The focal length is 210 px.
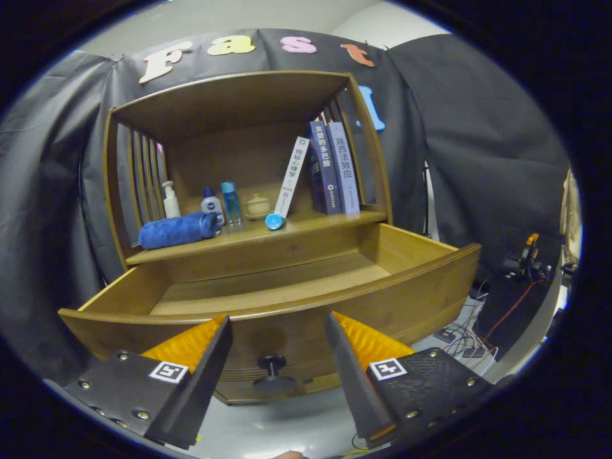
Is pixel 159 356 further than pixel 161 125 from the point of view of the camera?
No

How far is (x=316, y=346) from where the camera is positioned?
0.153 meters

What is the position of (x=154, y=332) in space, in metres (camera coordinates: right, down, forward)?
(-0.128, 0.102, 0.123)

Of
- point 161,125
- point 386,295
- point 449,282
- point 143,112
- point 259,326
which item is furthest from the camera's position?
point 161,125

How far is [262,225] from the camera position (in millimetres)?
476

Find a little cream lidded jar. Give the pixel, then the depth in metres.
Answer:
[257,206], 0.575 metres

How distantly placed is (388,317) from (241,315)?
12.9 cm

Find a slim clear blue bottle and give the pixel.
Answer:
(231, 203)

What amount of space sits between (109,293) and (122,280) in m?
0.049

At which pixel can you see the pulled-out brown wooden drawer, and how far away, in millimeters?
(276, 290), 384 millimeters

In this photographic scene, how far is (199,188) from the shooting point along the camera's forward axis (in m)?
0.618

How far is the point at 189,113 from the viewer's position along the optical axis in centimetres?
40.8

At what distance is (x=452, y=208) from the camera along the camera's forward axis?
929 mm

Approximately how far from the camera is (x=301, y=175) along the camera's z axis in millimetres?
679

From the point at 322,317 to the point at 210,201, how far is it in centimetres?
54.5

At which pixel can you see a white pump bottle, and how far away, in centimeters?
(170, 201), 50.9 centimeters

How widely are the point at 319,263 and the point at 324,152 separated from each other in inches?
12.00

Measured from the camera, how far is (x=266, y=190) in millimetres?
681

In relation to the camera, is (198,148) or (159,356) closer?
(159,356)

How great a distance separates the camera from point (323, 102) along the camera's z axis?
508mm

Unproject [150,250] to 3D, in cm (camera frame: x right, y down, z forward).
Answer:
(-32.4, 4.9, 34.9)

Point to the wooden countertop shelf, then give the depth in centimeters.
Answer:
(315,224), 39.3 centimeters

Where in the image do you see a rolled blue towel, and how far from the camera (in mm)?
[178,230], 362 mm
